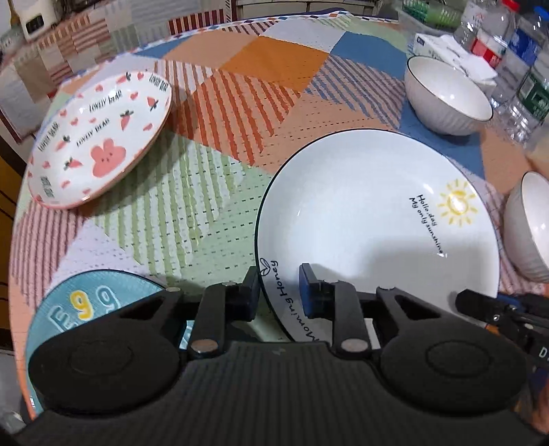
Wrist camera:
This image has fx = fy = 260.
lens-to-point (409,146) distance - 20.0 centimeters
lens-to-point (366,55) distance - 33.0 centimeters
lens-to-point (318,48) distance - 33.0 centimeters
